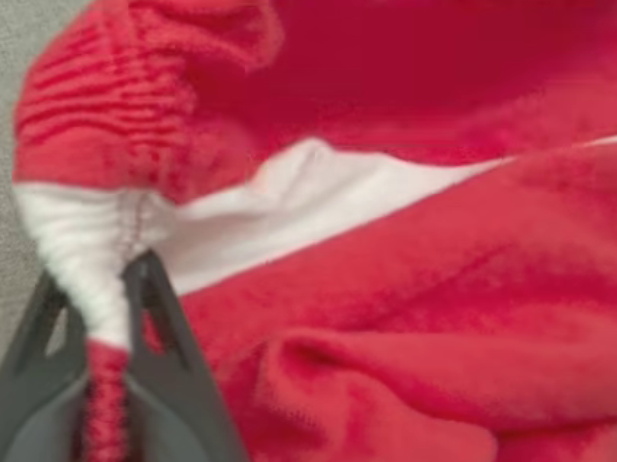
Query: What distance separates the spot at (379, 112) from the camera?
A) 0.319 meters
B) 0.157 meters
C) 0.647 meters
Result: B
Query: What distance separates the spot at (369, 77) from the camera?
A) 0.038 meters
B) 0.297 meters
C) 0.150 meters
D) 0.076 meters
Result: C
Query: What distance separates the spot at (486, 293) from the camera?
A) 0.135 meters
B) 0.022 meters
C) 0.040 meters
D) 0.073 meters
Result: A
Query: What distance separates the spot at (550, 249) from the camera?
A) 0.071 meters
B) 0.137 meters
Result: B
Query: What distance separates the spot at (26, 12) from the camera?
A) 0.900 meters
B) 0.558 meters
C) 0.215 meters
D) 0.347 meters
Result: C
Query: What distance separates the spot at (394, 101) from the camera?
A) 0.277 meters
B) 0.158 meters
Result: B
